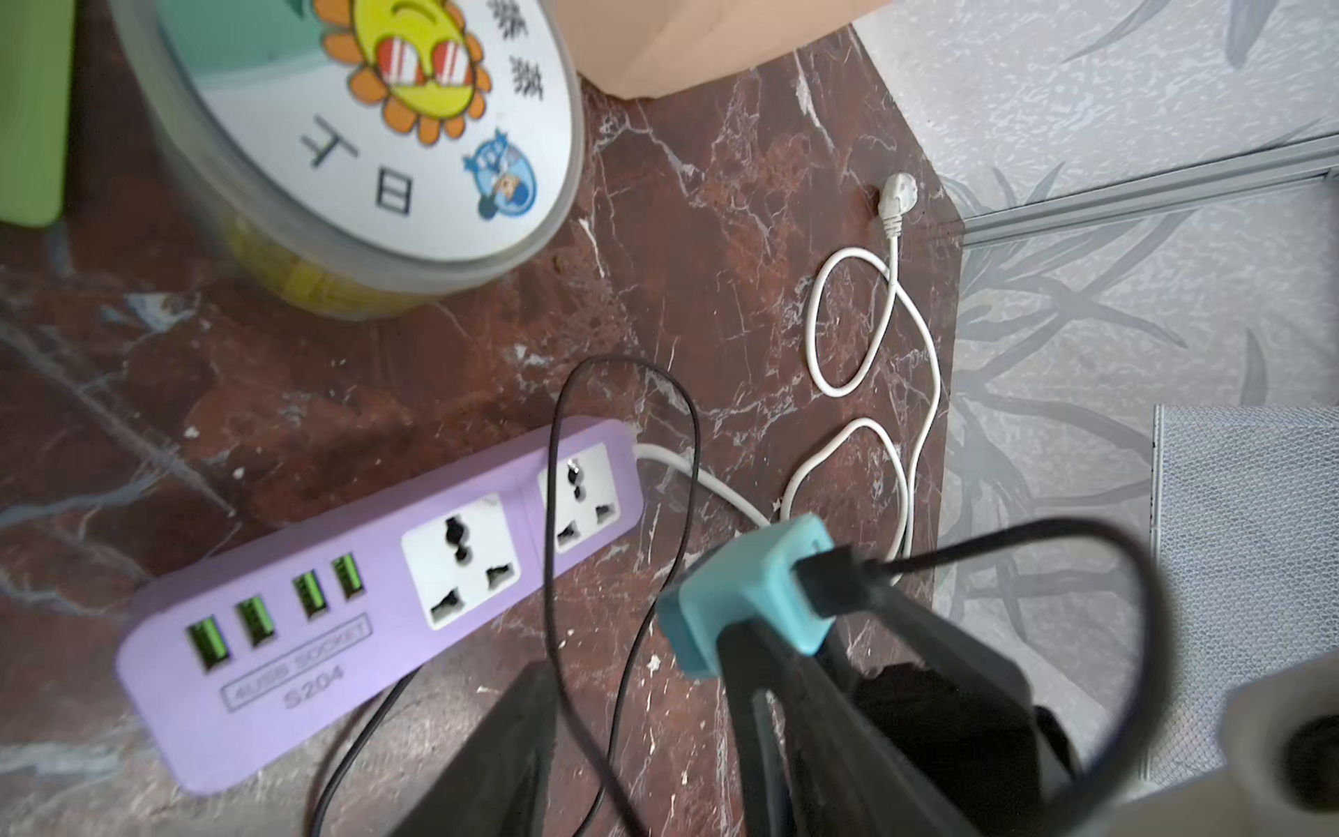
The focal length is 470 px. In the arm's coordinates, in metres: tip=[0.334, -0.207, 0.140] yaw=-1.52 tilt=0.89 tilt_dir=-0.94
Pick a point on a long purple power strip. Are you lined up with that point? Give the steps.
Long purple power strip: pixel (374, 582)
Spot straight below the gripper: (465, 567)
Error right in the picture ≈ -0.028 m
Error up in the picture ≈ 0.002 m
Picture right, in the arm's axes = (cos(yaw), sin(yaw)) = (cos(-1.52), sin(-1.52)) = (0.051, -0.999)
Picture up, in the arm's axes = (-sin(yaw), cos(yaw)) = (0.999, 0.051)
Move = error right * picture right + error up * picture up = -0.028 * (0.051, -0.999) + 0.002 * (0.999, 0.051) = (0.001, 0.028) m
Goal = tip + move = (0.334, -0.207) + (0.001, 0.028) = (0.335, -0.179) m
Distance to move = sqrt(0.001^2 + 0.028^2) = 0.028 m
Lined up (within 0.02 m)? 0.028 >= 0.02, so no
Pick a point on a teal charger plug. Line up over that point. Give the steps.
Teal charger plug: pixel (741, 585)
Spot straight below the gripper: (465, 567)
Error right in the picture ≈ 0.032 m
Error up in the picture ≈ 0.009 m, after correcting for the viewing angle (in raw pixels, the point is below the landing spot)
Picture right, in the arm's axes = (cos(yaw), sin(yaw)) = (cos(-1.52), sin(-1.52)) = (0.051, -0.999)
Picture up, in the arm's axes = (-sin(yaw), cos(yaw)) = (0.999, 0.051)
Move = error right * picture right + error up * picture up = 0.032 * (0.051, -0.999) + 0.009 * (0.999, 0.051) = (0.011, -0.032) m
Goal = tip + move = (0.334, -0.207) + (0.011, -0.032) = (0.345, -0.239) m
Distance to move = sqrt(0.011^2 + (-0.032)^2) = 0.034 m
Lined up before moving (within 0.02 m)? 0.034 >= 0.02, so no
